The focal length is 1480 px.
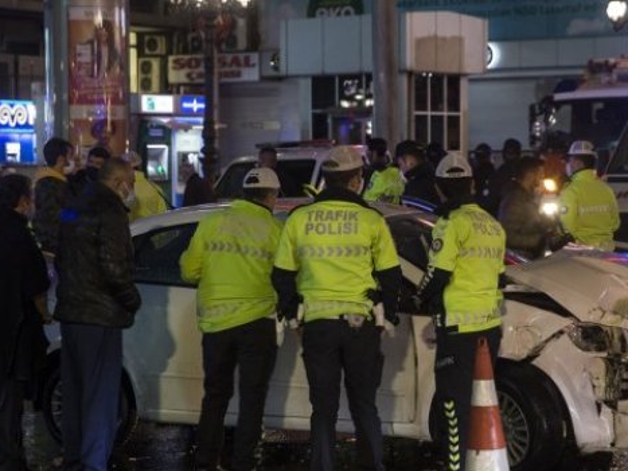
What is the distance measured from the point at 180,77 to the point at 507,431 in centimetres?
3755

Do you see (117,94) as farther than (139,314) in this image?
Yes

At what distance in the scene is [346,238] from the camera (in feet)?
23.8

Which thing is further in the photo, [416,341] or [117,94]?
[117,94]

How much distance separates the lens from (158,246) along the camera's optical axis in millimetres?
9012

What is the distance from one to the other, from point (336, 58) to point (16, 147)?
10384 mm

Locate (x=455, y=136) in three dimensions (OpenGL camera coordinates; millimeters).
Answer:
(3241, 2270, -33933)

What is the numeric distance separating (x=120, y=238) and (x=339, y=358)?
4.20ft

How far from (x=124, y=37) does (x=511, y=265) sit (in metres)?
9.12

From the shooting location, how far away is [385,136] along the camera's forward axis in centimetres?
2073

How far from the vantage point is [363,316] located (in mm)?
7293

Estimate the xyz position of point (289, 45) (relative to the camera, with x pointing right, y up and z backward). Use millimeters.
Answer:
(-558, 4398, -34299)

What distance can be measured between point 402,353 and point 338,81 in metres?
26.4

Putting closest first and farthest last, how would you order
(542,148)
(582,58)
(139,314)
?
(139,314)
(542,148)
(582,58)

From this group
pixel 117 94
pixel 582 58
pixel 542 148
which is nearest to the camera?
pixel 117 94

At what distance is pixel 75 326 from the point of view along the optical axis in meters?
7.68

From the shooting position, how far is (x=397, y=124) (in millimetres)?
21002

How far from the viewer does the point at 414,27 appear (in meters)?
29.4

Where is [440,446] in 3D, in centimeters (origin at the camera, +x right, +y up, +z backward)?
(74, -123, -867)

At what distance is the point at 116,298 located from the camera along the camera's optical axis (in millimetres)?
7615

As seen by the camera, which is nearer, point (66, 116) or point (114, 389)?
point (114, 389)

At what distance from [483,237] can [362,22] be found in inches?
1024

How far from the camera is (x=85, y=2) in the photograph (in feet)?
54.4
